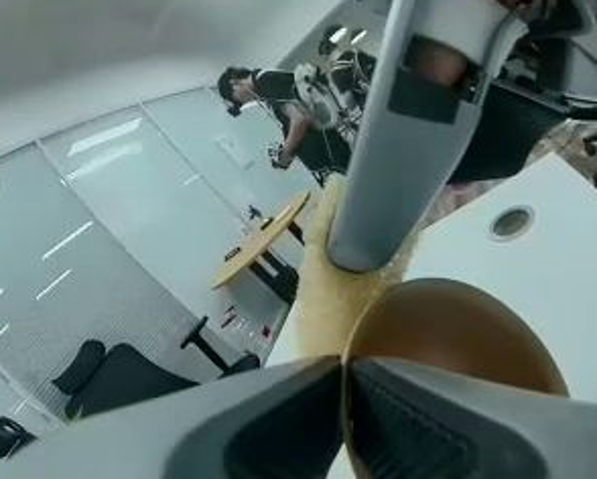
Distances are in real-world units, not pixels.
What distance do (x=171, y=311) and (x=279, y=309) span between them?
875 mm

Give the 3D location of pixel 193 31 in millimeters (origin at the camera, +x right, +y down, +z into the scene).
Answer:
(-1388, -2561, 3280)

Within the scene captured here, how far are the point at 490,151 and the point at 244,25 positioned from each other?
179.87 inches

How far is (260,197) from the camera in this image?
119.20 inches

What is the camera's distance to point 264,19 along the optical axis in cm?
347.4

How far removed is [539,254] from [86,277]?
2142 millimetres

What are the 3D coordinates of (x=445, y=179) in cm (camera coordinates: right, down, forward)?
(4.7, -1.9, 8.9)

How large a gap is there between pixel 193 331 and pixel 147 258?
2.701 feet

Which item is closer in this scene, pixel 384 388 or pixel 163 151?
pixel 384 388

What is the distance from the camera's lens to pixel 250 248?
2.017 metres

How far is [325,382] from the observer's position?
10.0 centimetres

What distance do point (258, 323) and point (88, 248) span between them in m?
1.297

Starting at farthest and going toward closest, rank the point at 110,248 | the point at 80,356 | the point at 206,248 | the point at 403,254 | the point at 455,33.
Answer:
the point at 206,248, the point at 110,248, the point at 80,356, the point at 403,254, the point at 455,33

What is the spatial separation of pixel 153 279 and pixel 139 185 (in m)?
0.747

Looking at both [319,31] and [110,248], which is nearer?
[110,248]

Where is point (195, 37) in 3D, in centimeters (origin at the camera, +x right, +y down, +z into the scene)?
(-139.4, -255.3, 339.9)

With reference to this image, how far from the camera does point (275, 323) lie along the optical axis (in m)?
2.433

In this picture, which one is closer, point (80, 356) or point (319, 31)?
point (80, 356)

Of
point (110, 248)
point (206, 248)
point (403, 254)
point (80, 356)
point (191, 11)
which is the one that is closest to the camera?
point (403, 254)

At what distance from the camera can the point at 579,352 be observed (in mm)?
177

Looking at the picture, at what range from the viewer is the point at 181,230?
232.2cm

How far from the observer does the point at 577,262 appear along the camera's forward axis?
22.5 cm

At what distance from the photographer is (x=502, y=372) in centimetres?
13.2
